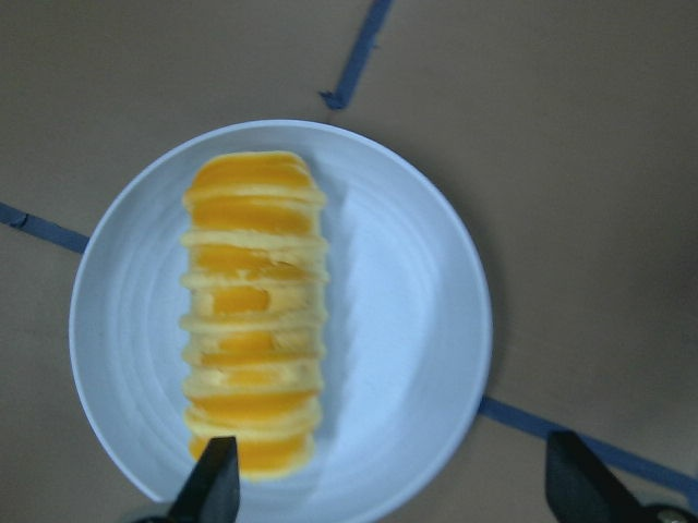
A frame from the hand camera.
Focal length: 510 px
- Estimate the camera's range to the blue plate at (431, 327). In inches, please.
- Somewhere near 9.8 inches.
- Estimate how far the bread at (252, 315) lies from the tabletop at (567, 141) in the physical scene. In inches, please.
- roughly 6.9 inches
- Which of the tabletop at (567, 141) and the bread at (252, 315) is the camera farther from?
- The tabletop lies farther out.
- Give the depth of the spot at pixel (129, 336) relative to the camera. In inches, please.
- The depth is 10.0 inches.
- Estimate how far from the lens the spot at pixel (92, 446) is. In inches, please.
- 10.5 inches.
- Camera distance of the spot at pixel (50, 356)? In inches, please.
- 10.6 inches, roughly.
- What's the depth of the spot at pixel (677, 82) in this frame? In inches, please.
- Depth: 9.8 inches.
